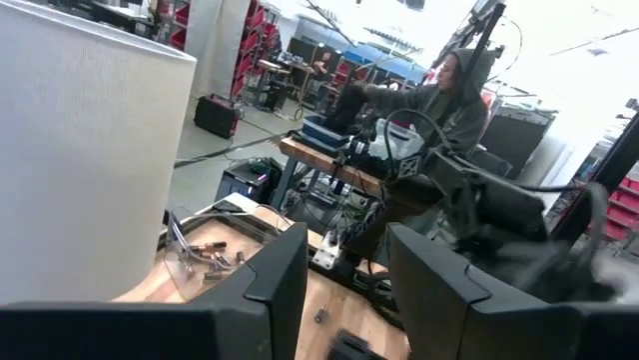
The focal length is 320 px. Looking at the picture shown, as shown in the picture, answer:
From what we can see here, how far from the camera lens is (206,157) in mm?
3418

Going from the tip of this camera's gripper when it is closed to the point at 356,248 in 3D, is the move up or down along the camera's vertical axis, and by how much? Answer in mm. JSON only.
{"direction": "down", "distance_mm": 138}

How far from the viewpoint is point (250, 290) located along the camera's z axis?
62 mm

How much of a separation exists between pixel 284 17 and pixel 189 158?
3.450 metres

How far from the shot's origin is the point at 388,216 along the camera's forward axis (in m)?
0.629

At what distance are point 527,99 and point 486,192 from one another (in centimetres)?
555.3

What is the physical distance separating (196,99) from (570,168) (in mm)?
5461

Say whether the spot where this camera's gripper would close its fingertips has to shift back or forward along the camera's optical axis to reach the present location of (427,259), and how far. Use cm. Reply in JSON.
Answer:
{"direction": "back", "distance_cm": 3.2}

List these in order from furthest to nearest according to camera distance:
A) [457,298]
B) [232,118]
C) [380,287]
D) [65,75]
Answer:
[232,118]
[380,287]
[65,75]
[457,298]

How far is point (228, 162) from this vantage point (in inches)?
138.61

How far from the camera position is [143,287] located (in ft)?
1.856

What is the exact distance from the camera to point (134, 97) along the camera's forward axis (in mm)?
253

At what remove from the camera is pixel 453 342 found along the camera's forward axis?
2.54 inches

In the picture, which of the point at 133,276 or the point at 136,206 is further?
the point at 133,276

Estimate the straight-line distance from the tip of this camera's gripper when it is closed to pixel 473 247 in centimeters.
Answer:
19.4

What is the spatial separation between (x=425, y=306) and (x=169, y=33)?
200.24 inches

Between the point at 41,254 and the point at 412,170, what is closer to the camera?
the point at 41,254

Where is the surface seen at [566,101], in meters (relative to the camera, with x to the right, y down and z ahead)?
(3.539, -1.172, 4.616)

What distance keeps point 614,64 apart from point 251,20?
5037mm

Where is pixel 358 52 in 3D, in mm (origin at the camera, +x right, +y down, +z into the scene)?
(620, -2155, 5344)

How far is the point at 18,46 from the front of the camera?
0.214 m

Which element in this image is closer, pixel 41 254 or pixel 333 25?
pixel 41 254

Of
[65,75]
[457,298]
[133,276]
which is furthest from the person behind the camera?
[133,276]

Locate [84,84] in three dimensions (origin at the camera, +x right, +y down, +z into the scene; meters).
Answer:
(-0.171, -0.071, 0.230)

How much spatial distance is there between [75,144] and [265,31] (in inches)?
215.15

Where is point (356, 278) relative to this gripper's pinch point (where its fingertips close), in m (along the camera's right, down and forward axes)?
(0.079, 0.220, 0.701)

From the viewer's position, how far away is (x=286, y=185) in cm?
207.7
